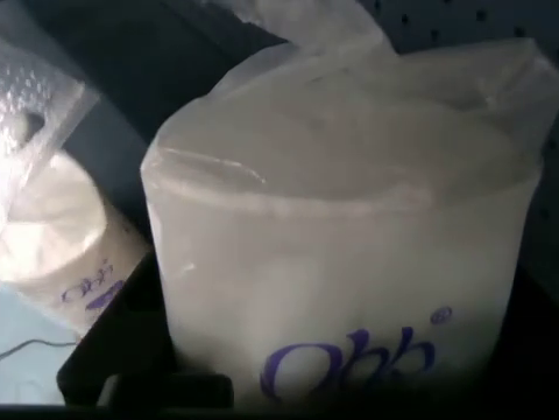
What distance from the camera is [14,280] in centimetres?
17.6

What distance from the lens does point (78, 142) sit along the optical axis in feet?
1.525

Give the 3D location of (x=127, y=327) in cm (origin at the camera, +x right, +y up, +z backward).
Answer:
(-3.3, -2.6, -8.5)

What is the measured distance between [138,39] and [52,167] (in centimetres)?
46.0

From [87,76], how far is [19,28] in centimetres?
19.4

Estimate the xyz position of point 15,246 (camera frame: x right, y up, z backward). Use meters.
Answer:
(-0.118, -0.016, -0.176)

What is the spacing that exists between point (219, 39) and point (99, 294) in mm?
376

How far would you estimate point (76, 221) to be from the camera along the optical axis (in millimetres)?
189

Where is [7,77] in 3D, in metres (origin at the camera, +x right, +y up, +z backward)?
(-0.142, 0.069, -0.205)

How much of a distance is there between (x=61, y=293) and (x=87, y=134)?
33.3 cm

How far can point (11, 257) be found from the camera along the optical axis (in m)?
0.175

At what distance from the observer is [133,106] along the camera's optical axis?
495 millimetres

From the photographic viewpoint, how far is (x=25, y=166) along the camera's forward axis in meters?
0.192

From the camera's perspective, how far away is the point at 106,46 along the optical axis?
57.7 cm

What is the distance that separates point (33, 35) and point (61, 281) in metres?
0.587

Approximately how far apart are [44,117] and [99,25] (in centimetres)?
49.6

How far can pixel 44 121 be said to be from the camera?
0.210 metres

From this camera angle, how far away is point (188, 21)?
0.551m
